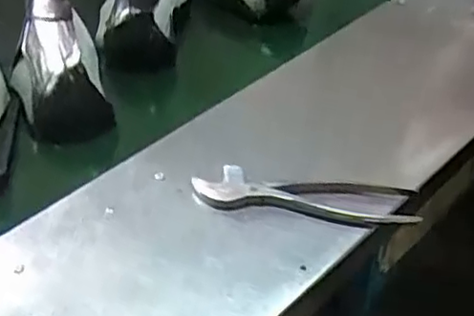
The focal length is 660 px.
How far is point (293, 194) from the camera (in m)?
0.56
